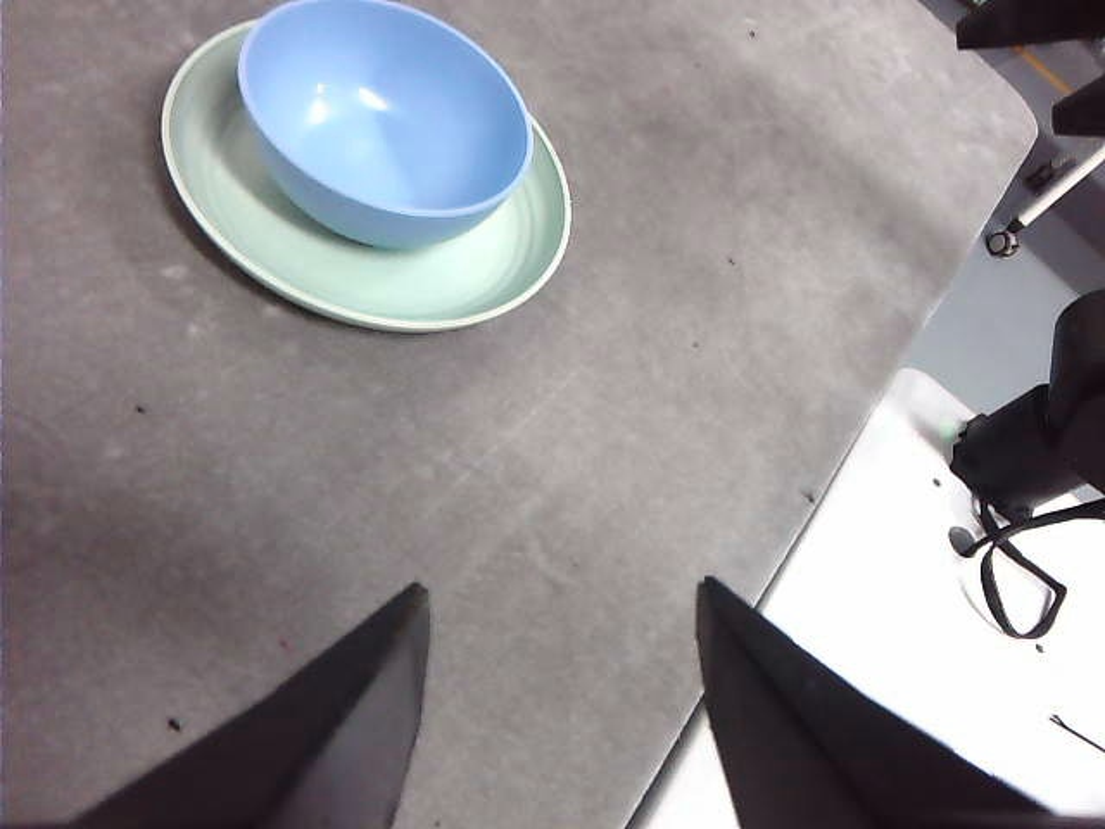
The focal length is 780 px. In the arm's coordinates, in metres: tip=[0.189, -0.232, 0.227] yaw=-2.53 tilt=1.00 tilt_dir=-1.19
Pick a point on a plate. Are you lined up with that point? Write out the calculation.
Plate: pixel (503, 259)
Where the gripper would land if it went straight down: (379, 802)
Gap right in the image: about 0.029 m
Gap up in the image: about 0.262 m
Image right, in the arm's axes = (cos(yaw), sin(yaw)) = (cos(-2.53), sin(-2.53)) = (-0.819, -0.574)
Image up, in the arm's axes = (-sin(yaw), cos(yaw)) = (0.574, -0.819)
Move = gap right * image right + gap up * image up = 0.029 * (-0.819, -0.574) + 0.262 * (0.574, -0.819) = (0.127, -0.231) m
New position = tip + move = (0.189, -0.232) + (0.127, -0.231) = (0.316, -0.463) m
Distance to move = sqrt(0.127^2 + (-0.231)^2) = 0.264 m
Lined up (within 0.02 m)? 0.264 >= 0.02, so no
